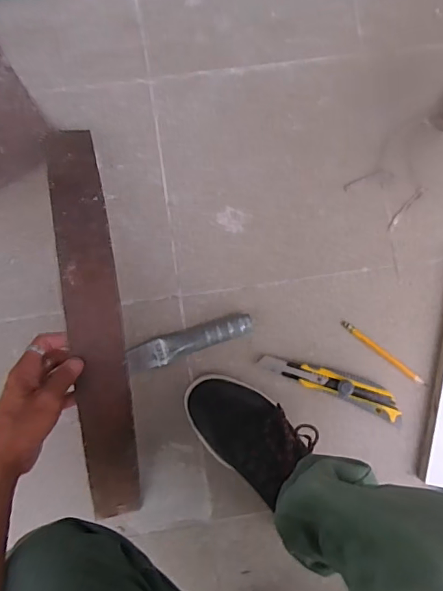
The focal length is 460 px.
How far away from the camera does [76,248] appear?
500mm

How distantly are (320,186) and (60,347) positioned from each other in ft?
1.313

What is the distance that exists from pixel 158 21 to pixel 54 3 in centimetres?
14.4

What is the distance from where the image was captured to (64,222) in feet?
1.667

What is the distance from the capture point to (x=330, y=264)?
25.00 inches

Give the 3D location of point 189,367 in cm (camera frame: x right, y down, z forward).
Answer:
(-4.2, 9.7, 61.7)

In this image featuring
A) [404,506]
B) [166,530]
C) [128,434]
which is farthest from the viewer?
[166,530]

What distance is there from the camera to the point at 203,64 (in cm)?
64.5

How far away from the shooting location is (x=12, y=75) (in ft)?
2.096

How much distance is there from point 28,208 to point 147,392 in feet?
0.964

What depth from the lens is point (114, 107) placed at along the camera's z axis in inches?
25.11

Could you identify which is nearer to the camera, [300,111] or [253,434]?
[253,434]

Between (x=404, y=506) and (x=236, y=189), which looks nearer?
(x=404, y=506)

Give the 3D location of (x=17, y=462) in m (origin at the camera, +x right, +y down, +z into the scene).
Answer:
(-0.181, 0.149, 0.410)

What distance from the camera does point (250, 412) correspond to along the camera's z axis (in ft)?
1.875

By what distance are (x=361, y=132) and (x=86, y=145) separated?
14.75 inches

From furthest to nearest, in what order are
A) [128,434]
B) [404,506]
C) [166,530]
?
1. [166,530]
2. [128,434]
3. [404,506]

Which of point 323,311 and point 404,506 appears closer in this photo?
point 404,506

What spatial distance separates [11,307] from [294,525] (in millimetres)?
441

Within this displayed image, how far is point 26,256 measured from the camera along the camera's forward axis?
625mm

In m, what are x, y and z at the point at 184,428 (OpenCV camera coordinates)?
(-0.049, 0.177, 0.614)

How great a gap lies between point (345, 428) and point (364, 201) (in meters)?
0.314

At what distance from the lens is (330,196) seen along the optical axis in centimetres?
63.8
